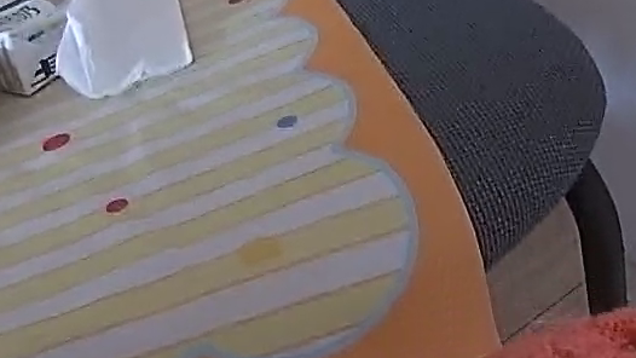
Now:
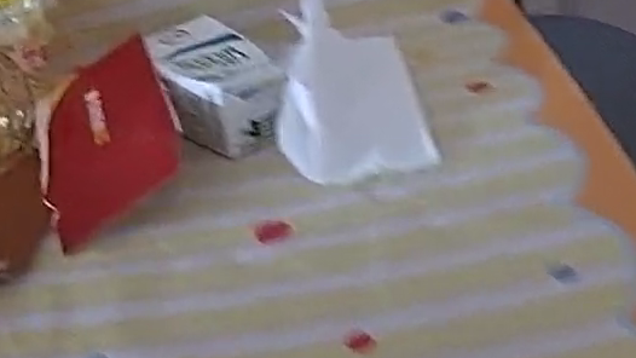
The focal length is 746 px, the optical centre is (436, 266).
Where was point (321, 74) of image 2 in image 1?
[94, 9]
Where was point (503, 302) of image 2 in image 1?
[235, 154]
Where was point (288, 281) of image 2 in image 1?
[65, 175]
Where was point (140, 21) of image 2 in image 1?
out of view
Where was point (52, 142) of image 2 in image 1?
out of view
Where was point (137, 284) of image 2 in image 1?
out of view
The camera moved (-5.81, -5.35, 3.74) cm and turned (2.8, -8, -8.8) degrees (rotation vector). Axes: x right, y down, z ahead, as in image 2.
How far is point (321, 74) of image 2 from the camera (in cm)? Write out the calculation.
In image 1: (94, 9)
Lens distortion: too large to triangulate
Depth ≈ 36.3 cm
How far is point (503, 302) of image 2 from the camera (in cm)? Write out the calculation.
In image 1: (235, 154)
Lens distortion: too large to triangulate
Depth ≈ 26.9 cm
